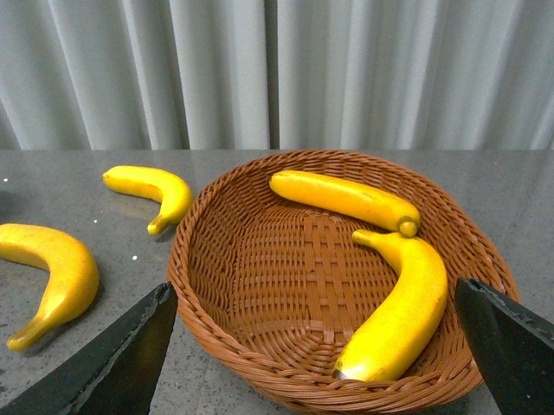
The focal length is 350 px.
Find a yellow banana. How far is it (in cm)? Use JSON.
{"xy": [364, 202], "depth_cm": 37.2}
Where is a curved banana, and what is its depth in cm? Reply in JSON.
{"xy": [47, 248], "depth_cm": 32.5}
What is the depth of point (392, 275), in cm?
32.2
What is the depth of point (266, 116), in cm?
63.0
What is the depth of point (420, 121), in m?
0.624
